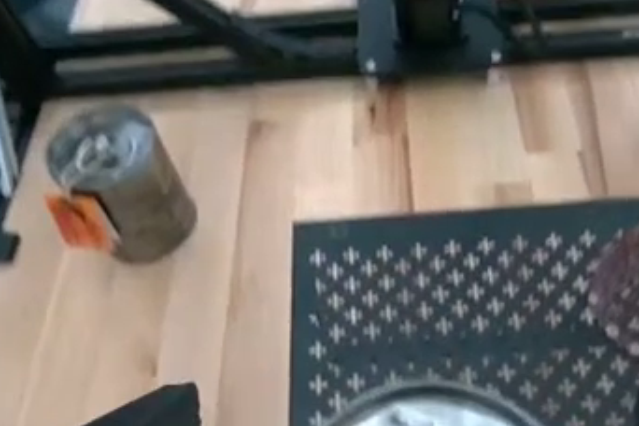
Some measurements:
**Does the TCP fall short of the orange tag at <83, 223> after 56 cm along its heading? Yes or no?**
no

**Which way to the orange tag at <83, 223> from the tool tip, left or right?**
left

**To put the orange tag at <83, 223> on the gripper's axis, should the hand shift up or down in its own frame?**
down

